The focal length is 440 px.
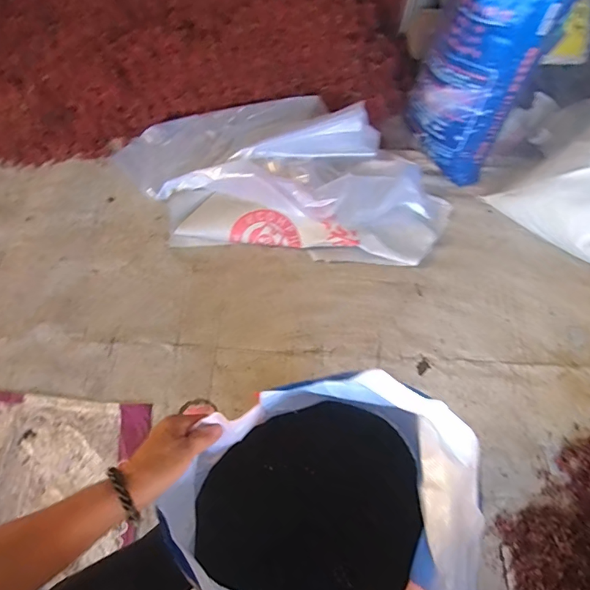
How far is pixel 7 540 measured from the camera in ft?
1.19

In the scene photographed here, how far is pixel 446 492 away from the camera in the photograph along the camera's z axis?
0.54m

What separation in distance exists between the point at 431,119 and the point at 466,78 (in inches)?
7.15

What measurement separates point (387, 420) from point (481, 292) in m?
0.92

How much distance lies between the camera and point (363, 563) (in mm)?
610

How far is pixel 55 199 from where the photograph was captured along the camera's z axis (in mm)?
1576

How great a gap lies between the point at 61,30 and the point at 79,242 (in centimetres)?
87.4

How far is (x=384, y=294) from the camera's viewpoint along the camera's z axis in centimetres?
143.9

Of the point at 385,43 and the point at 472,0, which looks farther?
the point at 385,43

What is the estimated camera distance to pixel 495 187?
1625 millimetres

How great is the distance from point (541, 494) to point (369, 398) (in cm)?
92.9

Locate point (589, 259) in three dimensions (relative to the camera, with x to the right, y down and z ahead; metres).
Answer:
(0.918, -0.110, 1.370)

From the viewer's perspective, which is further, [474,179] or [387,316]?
[474,179]

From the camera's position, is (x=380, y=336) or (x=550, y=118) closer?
(x=380, y=336)

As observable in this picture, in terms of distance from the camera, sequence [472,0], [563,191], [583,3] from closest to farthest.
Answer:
[472,0]
[563,191]
[583,3]

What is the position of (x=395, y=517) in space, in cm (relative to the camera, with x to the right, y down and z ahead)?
(14.4, 31.9, 63.2)

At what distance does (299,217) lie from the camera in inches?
57.76

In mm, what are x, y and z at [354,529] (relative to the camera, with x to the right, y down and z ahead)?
(84, 334, 627)

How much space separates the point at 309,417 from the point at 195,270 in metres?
0.91

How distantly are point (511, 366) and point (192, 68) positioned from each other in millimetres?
1560

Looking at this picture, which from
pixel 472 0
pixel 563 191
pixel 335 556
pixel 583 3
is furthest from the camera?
pixel 583 3

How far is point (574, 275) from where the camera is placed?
4.833 ft

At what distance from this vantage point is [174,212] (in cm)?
152.8
